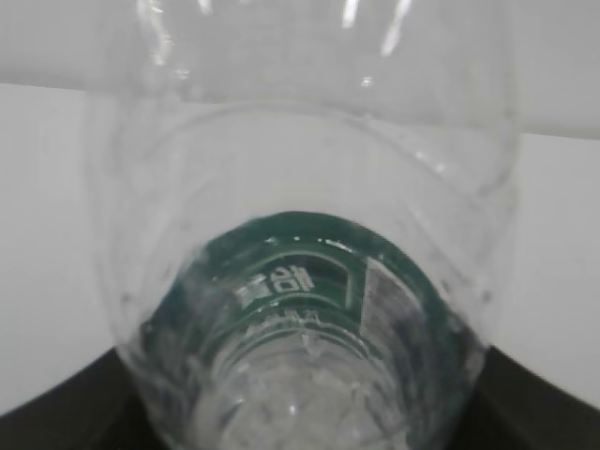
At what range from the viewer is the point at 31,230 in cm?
23.5

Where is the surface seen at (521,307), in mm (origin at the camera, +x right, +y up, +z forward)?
(103, -47, 218)

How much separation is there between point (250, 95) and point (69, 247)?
0.596 ft

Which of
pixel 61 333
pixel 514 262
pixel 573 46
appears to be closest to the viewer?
pixel 61 333

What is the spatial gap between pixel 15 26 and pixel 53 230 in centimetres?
21.2

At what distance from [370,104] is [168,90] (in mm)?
155

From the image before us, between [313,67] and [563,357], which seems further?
[313,67]

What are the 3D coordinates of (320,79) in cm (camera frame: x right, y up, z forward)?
(1.4, 9.9, 35.3)

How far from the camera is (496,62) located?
349 mm

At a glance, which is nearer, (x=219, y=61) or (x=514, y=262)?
(x=514, y=262)

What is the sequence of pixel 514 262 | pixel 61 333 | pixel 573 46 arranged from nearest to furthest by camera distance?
pixel 61 333 → pixel 514 262 → pixel 573 46

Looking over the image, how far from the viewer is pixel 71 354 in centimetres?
18.1

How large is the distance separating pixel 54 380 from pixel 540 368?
0.191 m

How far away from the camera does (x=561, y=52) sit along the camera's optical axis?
0.346m

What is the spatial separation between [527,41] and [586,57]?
48mm

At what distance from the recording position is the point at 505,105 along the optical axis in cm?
35.9

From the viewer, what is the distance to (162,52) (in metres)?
0.350

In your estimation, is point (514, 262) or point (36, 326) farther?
point (514, 262)

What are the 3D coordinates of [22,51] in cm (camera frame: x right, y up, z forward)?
(-22.1, 12.4, 36.7)

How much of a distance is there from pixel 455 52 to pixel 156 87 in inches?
8.92

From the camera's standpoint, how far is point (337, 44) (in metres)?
0.349

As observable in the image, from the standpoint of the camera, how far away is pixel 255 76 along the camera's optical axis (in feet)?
1.154

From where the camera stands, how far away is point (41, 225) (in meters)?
0.238
